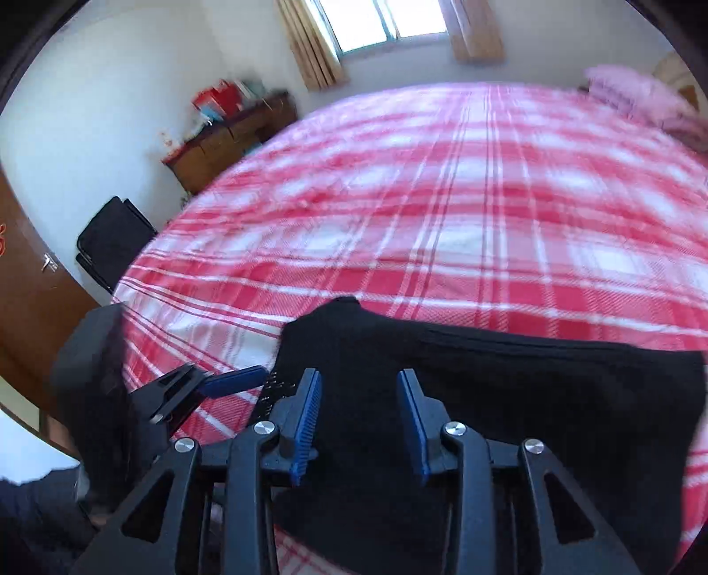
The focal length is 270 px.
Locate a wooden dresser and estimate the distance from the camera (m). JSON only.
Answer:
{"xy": [230, 137], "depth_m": 1.628}

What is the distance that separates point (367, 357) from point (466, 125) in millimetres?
580

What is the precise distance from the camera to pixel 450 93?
0.777 meters

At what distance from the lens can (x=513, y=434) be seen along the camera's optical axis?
4.78 inches

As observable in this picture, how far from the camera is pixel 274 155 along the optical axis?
0.722 meters

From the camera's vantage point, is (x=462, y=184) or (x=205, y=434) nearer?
(x=205, y=434)

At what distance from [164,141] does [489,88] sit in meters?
2.254

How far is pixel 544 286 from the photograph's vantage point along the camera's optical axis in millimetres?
189

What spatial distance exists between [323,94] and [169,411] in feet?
8.667

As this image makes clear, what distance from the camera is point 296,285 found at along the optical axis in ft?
0.975

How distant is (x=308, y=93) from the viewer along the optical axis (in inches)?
75.63

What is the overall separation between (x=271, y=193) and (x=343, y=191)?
0.649 feet

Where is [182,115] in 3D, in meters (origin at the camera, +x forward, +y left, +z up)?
(1.611, 1.552, 1.689)

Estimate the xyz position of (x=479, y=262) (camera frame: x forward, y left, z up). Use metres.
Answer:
(0.231, -0.113, 0.038)

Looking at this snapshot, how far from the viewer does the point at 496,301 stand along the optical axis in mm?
196

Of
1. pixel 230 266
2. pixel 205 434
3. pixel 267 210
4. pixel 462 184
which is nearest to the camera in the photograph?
pixel 205 434

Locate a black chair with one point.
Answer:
[111,243]

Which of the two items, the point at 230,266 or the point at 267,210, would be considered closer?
the point at 230,266

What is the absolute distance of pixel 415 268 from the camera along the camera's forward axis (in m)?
0.253
